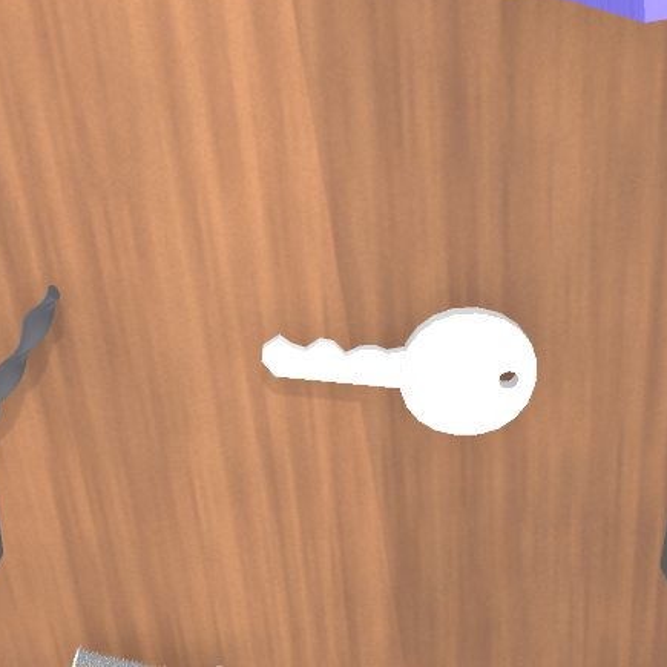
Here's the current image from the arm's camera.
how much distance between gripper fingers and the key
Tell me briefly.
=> Something like 5.5 cm.
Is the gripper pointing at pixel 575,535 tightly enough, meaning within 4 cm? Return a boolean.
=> False
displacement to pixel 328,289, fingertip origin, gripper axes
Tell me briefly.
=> Approximately 0.1 cm left, 1.2 cm up and 5.3 cm forward.
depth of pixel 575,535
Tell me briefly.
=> That's 19.9 cm.
